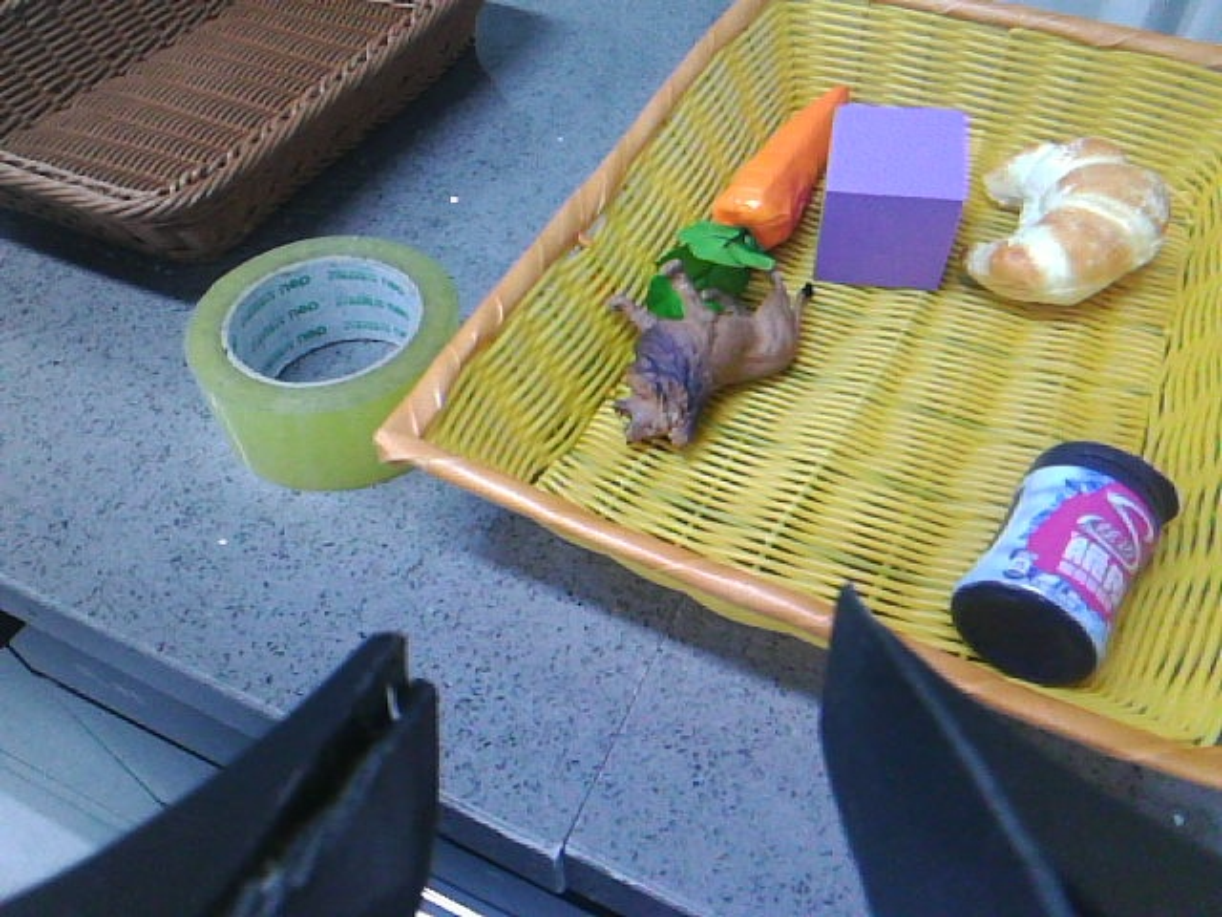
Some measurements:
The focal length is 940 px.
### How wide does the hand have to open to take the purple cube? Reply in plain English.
Approximately 5.9 centimetres.

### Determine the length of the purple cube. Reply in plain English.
close to 8.3 centimetres

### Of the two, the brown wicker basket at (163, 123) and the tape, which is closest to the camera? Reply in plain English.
The nearer one is the tape.

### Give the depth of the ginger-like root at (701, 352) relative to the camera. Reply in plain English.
Roughly 38.9 centimetres from the viewpoint.

